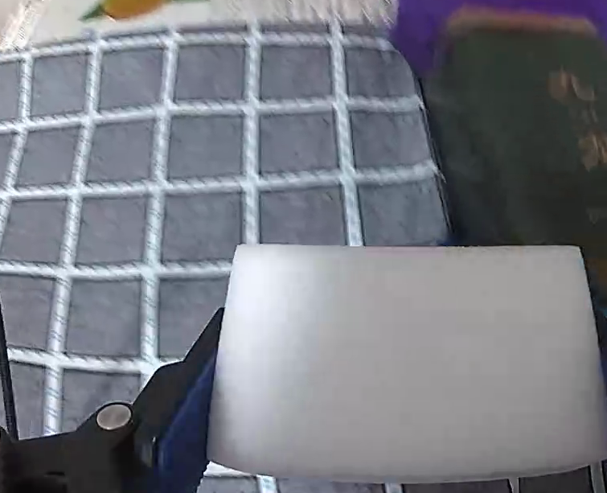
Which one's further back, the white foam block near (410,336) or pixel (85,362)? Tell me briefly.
Pixel (85,362) is further away.
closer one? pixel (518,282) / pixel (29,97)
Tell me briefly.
Pixel (518,282) is closest.
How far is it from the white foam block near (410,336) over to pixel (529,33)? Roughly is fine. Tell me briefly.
Estimated: 152 millimetres.
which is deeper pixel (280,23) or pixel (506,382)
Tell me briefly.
Pixel (280,23), I'd say.
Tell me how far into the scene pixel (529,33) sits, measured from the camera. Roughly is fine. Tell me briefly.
Maybe 179 millimetres.
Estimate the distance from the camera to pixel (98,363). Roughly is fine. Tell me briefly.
I'd say 185 millimetres.
